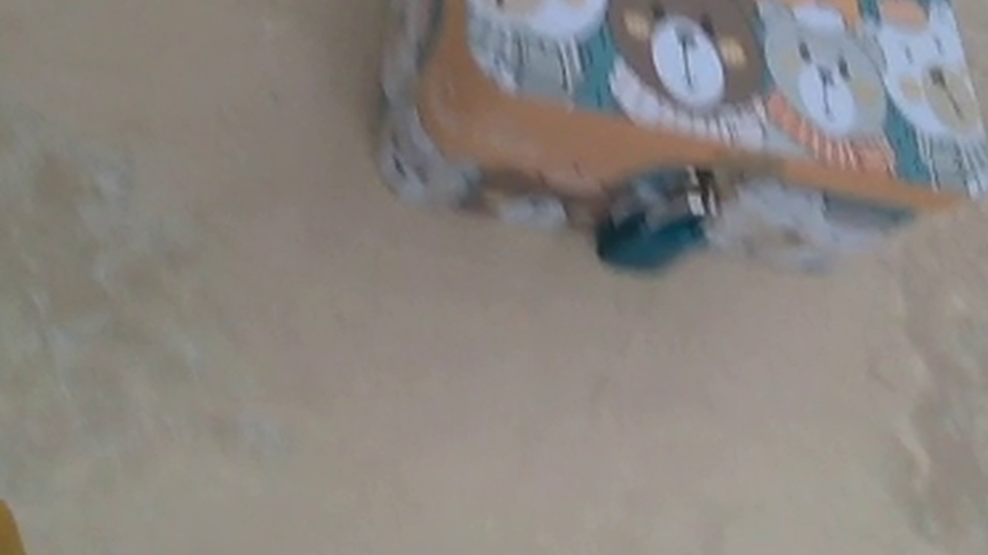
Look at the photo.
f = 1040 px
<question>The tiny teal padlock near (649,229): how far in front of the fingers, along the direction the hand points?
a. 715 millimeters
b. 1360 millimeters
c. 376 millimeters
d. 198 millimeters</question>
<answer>d.</answer>
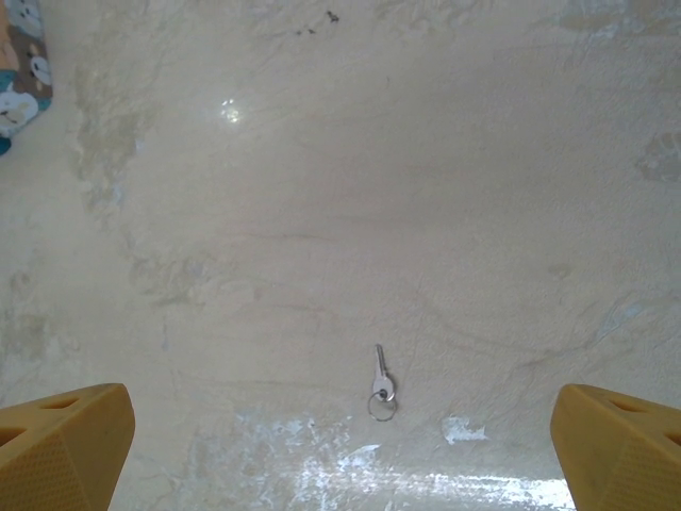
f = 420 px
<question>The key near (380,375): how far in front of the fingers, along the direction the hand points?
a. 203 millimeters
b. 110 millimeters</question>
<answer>b.</answer>
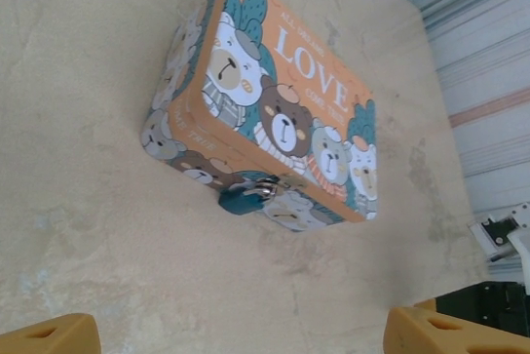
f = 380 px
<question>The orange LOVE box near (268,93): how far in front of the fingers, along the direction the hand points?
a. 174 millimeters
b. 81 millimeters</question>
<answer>a.</answer>
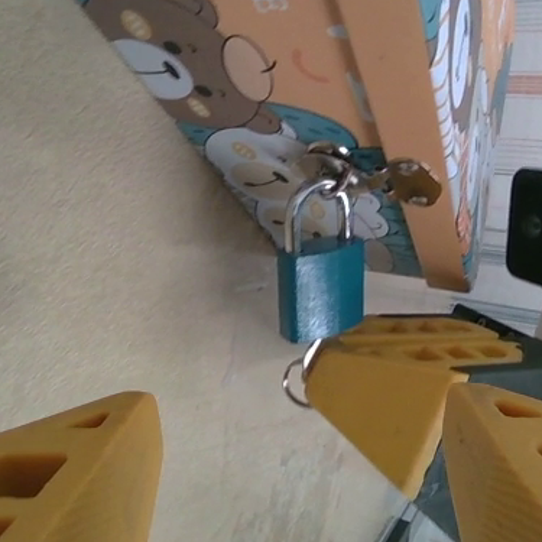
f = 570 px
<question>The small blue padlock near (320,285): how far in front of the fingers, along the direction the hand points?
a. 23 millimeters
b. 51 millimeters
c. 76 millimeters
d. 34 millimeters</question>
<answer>b.</answer>
